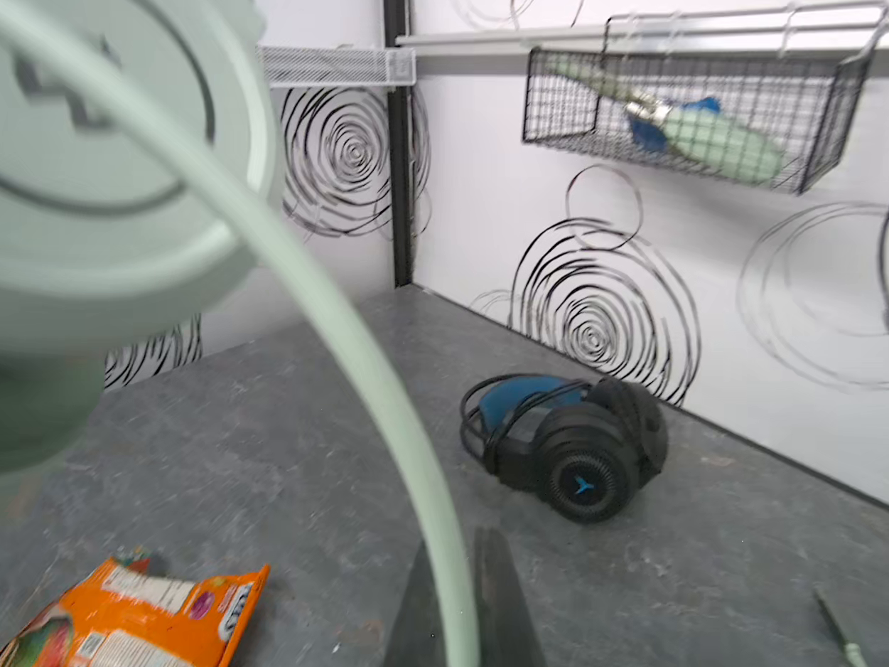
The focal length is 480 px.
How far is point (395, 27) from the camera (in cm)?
84.6
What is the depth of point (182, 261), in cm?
10.3
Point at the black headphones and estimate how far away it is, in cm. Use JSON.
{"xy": [595, 451], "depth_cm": 41.8}
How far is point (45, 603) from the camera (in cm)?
37.7
